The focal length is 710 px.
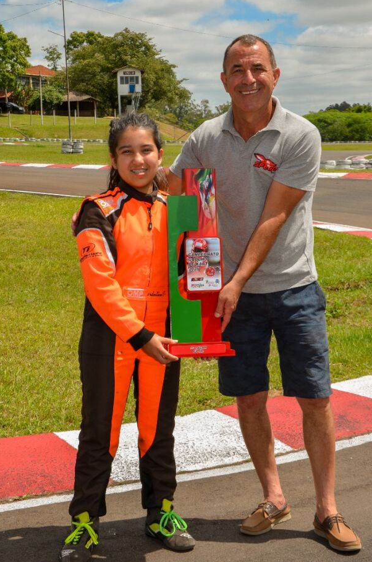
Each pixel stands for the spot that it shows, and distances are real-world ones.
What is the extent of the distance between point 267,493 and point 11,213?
404 inches

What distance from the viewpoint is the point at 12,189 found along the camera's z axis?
15.7m

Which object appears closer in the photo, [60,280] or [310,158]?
[310,158]

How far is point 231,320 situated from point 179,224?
0.59m

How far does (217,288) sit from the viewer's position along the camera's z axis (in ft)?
9.98

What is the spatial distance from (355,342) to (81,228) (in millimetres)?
4132

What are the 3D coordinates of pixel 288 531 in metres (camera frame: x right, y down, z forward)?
(0.49, 1.19, 3.42)

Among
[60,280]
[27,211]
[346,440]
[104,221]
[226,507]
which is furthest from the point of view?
[27,211]

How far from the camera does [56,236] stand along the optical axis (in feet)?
37.5

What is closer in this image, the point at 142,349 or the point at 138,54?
the point at 142,349

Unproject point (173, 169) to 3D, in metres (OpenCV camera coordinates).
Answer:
(-0.06, -0.55, 3.49)

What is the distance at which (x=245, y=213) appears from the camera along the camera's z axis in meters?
3.27

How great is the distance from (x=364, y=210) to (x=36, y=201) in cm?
683

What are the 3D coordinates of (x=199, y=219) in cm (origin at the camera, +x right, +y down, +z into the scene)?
(6, -26, 306)

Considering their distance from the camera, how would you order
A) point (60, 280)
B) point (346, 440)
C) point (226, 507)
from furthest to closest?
point (60, 280) > point (346, 440) > point (226, 507)

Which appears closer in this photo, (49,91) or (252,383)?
(252,383)

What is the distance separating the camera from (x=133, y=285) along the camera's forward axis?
3070 mm

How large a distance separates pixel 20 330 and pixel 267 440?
410cm

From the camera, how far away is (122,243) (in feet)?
9.99

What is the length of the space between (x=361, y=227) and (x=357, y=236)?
4.83 ft

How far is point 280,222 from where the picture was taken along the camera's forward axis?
316 cm

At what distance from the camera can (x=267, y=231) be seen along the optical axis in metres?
3.14

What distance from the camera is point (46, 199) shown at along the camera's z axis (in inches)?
570
